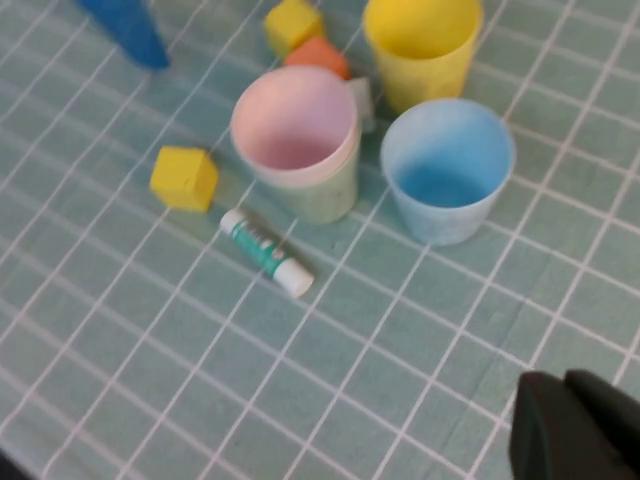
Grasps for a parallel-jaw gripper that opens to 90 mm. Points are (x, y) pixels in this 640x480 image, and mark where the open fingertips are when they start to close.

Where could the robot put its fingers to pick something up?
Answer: [[193, 218], [212, 158]]

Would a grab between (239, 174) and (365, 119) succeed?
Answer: Yes

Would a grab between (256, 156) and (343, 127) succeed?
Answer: No

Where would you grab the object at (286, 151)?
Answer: [[235, 163], [364, 119]]

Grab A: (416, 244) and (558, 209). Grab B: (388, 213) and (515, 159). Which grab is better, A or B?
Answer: B

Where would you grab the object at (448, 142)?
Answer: [[380, 202], [517, 169]]

